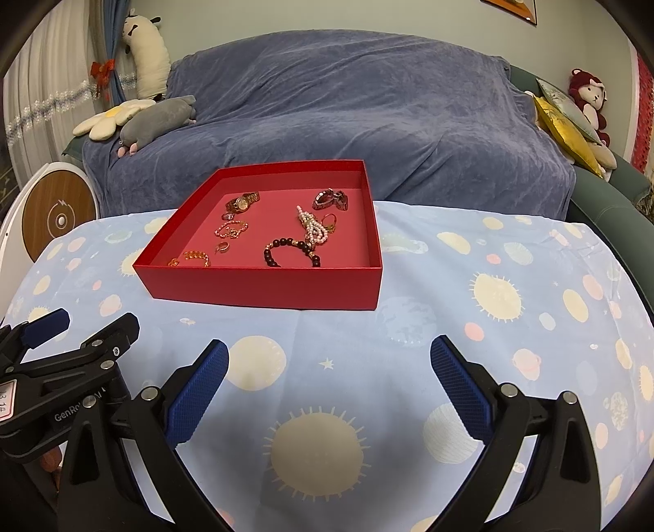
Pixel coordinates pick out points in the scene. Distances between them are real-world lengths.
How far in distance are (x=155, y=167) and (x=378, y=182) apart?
33.28 inches

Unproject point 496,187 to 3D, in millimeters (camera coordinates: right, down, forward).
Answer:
(585, -270, 701)

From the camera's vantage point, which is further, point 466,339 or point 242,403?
point 466,339

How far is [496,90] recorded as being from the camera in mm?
863

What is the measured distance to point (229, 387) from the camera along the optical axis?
0.166 m

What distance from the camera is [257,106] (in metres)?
0.979

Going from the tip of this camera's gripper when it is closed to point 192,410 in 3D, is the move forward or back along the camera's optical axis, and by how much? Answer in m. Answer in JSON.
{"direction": "back", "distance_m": 0.064}

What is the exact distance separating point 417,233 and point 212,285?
23.7cm

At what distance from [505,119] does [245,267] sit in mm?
1304

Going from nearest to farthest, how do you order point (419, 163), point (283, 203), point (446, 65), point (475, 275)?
point (475, 275)
point (283, 203)
point (419, 163)
point (446, 65)

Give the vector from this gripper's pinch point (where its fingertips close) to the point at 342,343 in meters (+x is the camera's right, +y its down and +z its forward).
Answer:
(0.011, 0.026, 0.066)

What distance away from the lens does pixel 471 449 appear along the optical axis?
4.71 inches

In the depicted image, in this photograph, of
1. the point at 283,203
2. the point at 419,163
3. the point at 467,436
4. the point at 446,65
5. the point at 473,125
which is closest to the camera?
the point at 467,436

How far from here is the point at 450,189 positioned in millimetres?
729

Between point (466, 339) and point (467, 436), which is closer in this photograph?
point (467, 436)

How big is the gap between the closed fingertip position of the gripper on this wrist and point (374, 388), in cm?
7.3

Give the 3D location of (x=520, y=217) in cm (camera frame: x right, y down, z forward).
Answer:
(33.4, -8.2, 33.5)

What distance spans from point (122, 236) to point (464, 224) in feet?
1.812

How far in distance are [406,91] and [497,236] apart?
97.1cm

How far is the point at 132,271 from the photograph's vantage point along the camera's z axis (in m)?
0.264

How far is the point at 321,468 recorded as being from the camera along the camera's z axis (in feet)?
0.404

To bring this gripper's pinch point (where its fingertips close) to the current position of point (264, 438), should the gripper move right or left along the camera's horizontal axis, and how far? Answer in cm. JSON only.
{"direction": "left", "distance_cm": 4.4}

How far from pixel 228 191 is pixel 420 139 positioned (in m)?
0.627

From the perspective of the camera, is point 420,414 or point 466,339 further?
point 466,339

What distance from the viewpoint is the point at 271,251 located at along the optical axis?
0.923ft

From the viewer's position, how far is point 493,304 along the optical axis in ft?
0.698

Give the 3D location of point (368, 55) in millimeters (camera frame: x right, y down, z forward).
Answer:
(195, -1004, 885)
